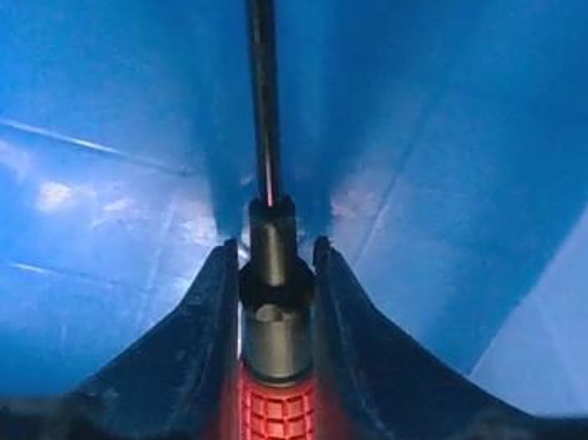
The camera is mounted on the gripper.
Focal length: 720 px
Which of these two is further from the camera: the spot at pixel [280, 410], the spot at pixel [481, 353]? Answer in a sentence.
I think the spot at pixel [481, 353].
Estimate how far from the lens the spot at pixel [474, 378] is. Roughly is fine. Tell me briefly.
19 cm or so.
Please tell me whether the spot at pixel [345, 181] or the spot at pixel [213, 350] is farther from the camera. Answer in a sentence.
The spot at pixel [345, 181] is farther.
Depth estimate for the spot at pixel [101, 46], please. Roughly is fine. Answer in a sentence.
It's 13 cm away.
how far away is the spot at pixel [322, 22] from the camera in this shot
Roughly is fine. Tell me briefly.
Depth: 13 cm.
How far from the spot at pixel [213, 350] is the spot at pixel [280, 410]? Roughly is fine. Tell me briefly.
Around 6 cm, point to point.
